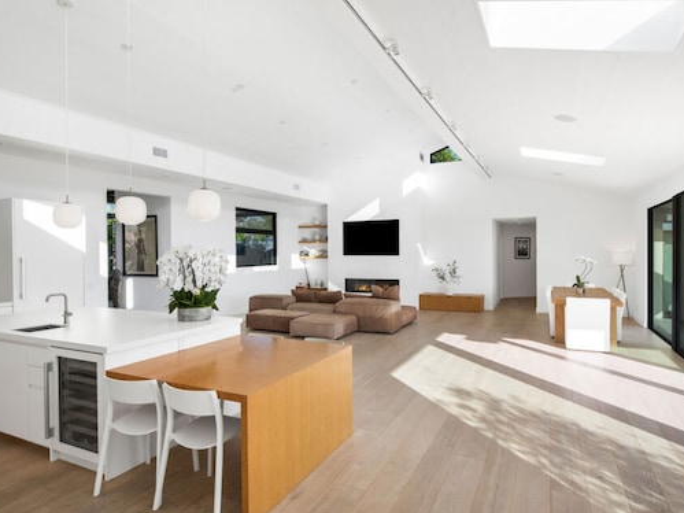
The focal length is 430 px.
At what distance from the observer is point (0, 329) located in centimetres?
313

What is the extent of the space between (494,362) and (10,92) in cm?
620

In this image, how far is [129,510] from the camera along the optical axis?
7.59ft

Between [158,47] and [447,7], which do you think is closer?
[447,7]

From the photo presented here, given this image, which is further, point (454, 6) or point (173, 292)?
point (173, 292)

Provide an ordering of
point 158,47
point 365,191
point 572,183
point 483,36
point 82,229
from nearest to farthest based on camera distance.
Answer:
point 483,36 < point 158,47 < point 82,229 < point 572,183 < point 365,191

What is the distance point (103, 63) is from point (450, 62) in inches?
142

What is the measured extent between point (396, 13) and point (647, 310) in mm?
7029

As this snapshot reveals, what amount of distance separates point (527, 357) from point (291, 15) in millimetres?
4885

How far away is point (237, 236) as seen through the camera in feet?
32.0

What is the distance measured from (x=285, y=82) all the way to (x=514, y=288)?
9499mm

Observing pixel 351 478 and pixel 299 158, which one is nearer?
pixel 351 478

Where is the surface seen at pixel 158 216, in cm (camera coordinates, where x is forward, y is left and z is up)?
(830, 347, 77)

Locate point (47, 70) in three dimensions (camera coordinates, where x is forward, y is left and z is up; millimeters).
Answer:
(4539, 3014, 1904)

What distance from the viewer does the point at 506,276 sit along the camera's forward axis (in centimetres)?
1268

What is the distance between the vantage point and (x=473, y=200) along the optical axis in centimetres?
1047

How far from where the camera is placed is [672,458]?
2.74m

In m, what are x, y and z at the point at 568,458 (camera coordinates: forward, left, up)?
(2.78, -1.48, -1.32)

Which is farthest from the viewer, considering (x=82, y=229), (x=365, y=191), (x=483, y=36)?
(x=365, y=191)

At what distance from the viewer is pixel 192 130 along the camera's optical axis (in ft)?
21.4

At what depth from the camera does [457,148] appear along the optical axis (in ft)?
23.3

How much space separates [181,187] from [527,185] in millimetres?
7541

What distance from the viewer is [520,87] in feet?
12.5
